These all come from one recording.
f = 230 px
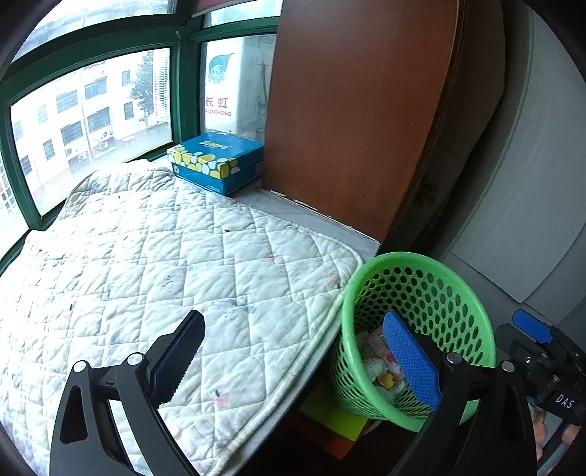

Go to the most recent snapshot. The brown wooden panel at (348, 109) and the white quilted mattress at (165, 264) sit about 39.3 cm from each other.
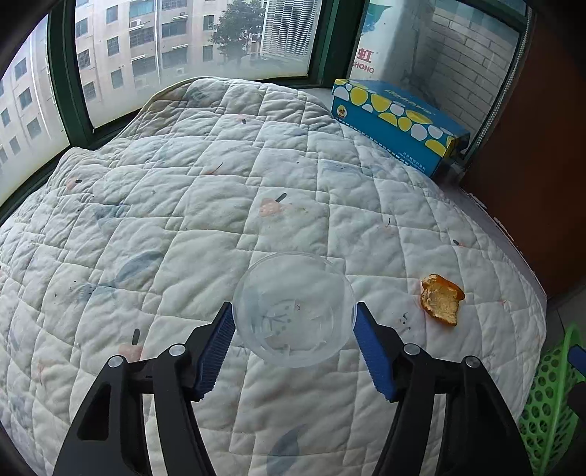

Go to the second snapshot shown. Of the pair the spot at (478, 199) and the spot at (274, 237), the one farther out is the spot at (478, 199).
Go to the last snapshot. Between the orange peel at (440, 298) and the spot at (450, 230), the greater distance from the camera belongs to the spot at (450, 230).
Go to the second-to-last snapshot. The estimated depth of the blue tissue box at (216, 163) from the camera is 42.0 cm.
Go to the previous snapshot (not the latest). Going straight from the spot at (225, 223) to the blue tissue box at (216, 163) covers 13.3 cm.
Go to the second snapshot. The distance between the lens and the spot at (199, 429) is 10.3 cm.
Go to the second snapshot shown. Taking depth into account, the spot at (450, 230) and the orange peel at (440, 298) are 11.2 cm apart.
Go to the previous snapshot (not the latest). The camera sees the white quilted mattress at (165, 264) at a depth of 32.9 cm.
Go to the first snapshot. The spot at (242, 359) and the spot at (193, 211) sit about 31.1 cm from each other.
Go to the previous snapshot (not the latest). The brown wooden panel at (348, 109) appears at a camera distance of 30.8 cm.
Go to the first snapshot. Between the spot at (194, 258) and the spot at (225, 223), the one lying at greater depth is the spot at (225, 223).
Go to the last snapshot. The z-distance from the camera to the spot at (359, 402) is 12.5 cm.
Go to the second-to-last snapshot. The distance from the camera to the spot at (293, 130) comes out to 38.6 cm.
